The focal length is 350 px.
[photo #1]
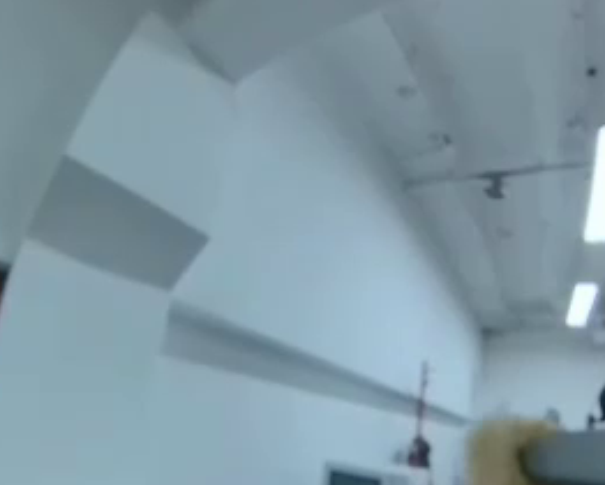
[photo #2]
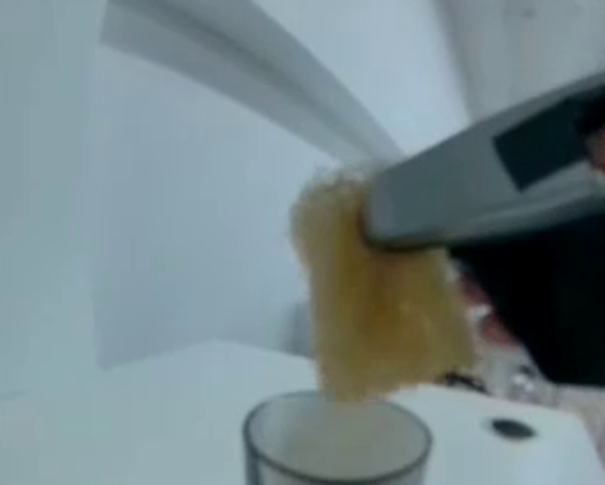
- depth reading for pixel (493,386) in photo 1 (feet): 15
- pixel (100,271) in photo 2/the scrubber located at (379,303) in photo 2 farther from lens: pixel (100,271) in photo 2
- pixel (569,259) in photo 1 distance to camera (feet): 11
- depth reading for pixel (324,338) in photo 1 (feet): 5
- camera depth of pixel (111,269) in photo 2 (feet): 2
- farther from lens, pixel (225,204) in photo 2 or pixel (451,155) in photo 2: pixel (225,204) in photo 2
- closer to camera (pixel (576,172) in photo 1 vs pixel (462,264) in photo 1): pixel (576,172) in photo 1
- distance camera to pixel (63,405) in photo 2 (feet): 1
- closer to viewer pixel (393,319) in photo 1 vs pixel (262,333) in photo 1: pixel (262,333) in photo 1
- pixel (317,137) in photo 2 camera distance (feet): 4
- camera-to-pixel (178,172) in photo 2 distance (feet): 3
